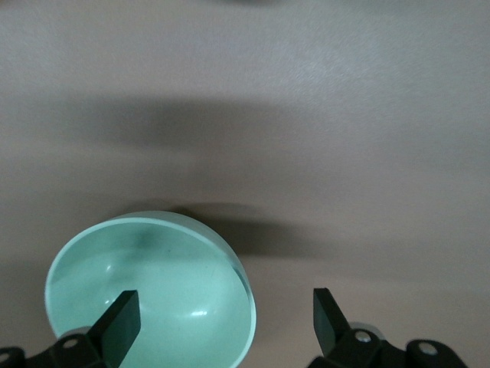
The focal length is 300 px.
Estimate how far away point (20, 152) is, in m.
0.211
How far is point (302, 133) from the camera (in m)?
0.198
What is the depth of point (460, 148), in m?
0.196
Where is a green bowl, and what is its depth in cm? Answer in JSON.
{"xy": [187, 276], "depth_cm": 22.3}
